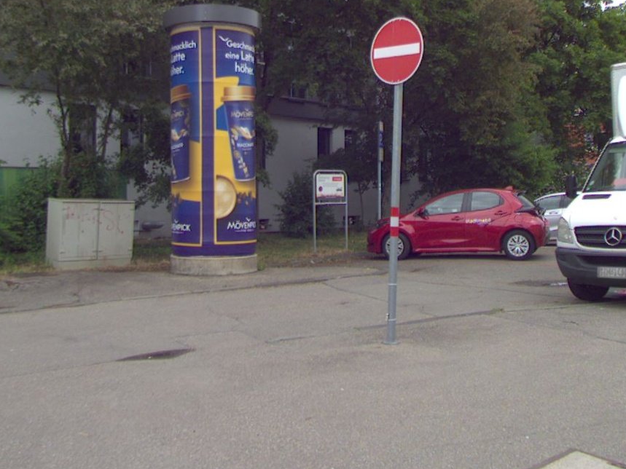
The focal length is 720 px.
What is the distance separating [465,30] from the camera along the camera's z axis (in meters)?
18.1

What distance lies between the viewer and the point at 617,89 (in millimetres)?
11253

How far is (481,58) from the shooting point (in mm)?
19004

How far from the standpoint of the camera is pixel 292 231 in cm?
2043

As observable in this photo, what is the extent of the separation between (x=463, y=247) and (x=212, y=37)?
7.08 metres

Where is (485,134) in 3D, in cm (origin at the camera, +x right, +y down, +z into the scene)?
(453, -255, 1909)

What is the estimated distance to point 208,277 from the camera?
1082 cm

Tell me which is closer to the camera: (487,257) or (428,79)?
(487,257)

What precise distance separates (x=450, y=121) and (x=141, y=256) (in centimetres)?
1182

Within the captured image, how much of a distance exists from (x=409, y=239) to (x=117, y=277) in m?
7.05

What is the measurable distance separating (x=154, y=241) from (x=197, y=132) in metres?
7.13

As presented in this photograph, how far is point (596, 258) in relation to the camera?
30.0 feet

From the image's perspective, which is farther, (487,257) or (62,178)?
(487,257)

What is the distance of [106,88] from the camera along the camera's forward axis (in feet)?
40.8

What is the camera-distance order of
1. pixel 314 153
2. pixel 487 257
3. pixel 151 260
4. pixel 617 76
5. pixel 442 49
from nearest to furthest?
pixel 617 76, pixel 151 260, pixel 487 257, pixel 442 49, pixel 314 153

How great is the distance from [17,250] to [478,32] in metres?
12.0

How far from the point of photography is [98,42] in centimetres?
1110

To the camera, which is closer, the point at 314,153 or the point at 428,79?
the point at 428,79

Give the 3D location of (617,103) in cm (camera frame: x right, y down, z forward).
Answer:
(470, -196, 1127)

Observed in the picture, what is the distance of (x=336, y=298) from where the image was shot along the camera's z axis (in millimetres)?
9436

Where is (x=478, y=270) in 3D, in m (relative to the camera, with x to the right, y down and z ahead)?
(2.92, 0.60, 13.00)

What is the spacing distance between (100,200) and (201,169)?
2357 millimetres

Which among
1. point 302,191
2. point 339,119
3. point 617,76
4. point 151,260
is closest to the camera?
point 617,76
